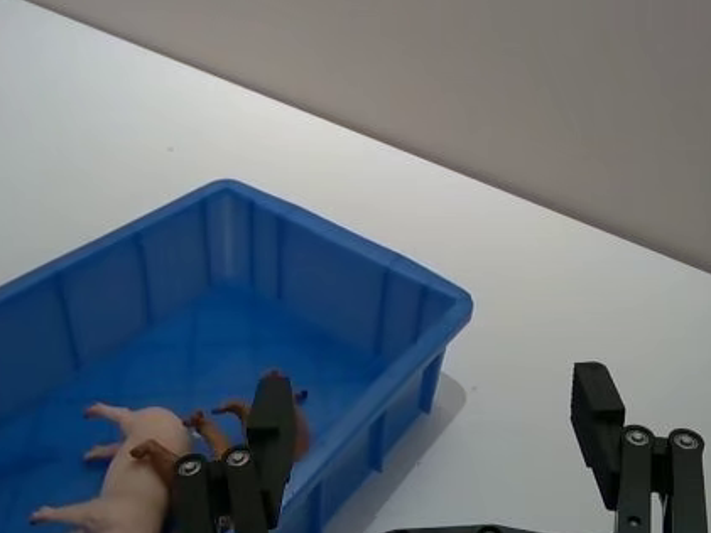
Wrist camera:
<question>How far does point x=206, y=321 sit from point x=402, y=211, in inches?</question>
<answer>8 in.</answer>
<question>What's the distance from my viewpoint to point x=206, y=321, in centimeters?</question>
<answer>41 cm.</answer>
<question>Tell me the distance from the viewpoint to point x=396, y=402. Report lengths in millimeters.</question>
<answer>321 mm.</answer>
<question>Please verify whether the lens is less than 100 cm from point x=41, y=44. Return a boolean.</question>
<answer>True</answer>
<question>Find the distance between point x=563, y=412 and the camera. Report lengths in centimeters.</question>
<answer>38 cm.</answer>
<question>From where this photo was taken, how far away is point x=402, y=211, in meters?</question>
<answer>0.53 m.</answer>
